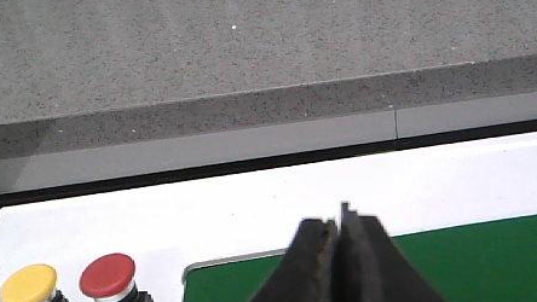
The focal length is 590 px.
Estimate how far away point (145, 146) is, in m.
0.60
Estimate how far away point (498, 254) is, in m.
0.40
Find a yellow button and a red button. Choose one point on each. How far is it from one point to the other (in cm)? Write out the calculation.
Yellow button: pixel (35, 300), depth ≈ 41.5 cm
Red button: pixel (115, 289), depth ≈ 41.5 cm
Gap across the image ≈ 5.6 cm
Depth gap = 41.5 − 41.5 = 0.0 cm
Straight-line distance = √(gap across the image² + depth gap²) = √(5.6² + 0.0²) = 5.6 cm
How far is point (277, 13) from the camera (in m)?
0.71
